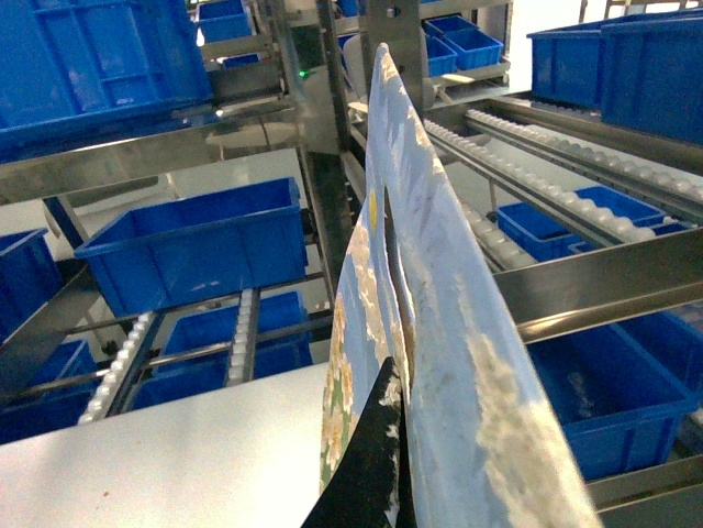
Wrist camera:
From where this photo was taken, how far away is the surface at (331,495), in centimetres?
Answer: Depth: 6.4cm.
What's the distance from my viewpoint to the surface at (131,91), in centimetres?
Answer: Close to 45.9cm.
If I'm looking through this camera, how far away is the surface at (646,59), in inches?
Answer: About 29.1in.
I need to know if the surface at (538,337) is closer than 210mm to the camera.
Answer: no
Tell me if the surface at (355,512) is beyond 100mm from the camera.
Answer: no
